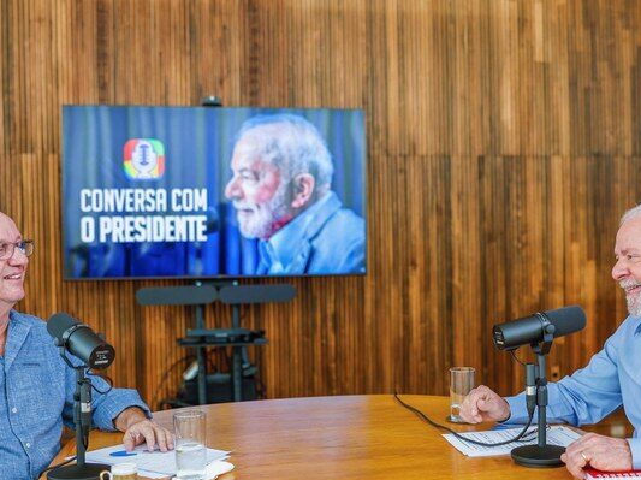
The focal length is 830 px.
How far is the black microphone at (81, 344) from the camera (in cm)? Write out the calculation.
Edge pixels: (48, 317), (112, 364)
Physical size across the line of sight ~ 16.5 cm
Apparent size = sqrt((112 - 48)**2 + (364 - 317)**2) = 79 px
Depth = focal length * physical size / apparent size = 830 * 16.5 / 79 = 173.4 cm
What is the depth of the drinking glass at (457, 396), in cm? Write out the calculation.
Edge pixels: (462, 366), (461, 423)
Physical size across the line of sight ~ 15.3 cm
Apparent size = sqrt((462 - 461)**2 + (423 - 366)**2) = 57 px
Depth = focal length * physical size / apparent size = 830 * 15.3 / 57 = 222.8 cm
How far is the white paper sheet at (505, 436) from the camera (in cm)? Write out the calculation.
Edge pixels: (450, 444), (584, 432)
Physical size across the line of sight ~ 32.4 cm
Apparent size = sqrt((584 - 450)**2 + (444 - 432)**2) = 135 px
Depth = focal length * physical size / apparent size = 830 * 32.4 / 135 = 199.2 cm
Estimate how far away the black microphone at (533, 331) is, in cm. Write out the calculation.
Edge pixels: (492, 339), (586, 318)
Physical size across the line of sight ~ 21.0 cm
Apparent size = sqrt((586 - 492)**2 + (339 - 318)**2) = 96 px
Depth = focal length * physical size / apparent size = 830 * 21.0 / 96 = 181.6 cm
